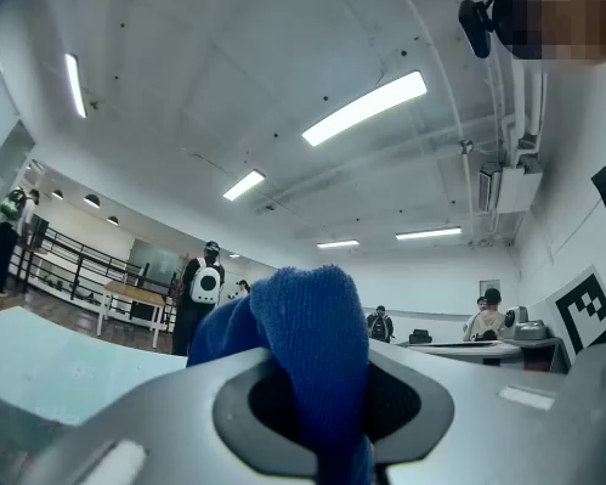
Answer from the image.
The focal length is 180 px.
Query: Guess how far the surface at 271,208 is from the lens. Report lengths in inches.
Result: Roughly 136.9 inches from the viewpoint.
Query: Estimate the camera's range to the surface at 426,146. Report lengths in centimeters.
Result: Approximately 200.7 centimeters.
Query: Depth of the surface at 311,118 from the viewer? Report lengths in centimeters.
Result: Roughly 232.4 centimeters from the viewpoint.
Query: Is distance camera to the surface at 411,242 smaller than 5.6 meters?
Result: yes
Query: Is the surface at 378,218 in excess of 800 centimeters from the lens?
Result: no
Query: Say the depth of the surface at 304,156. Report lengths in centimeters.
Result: About 298.5 centimeters.
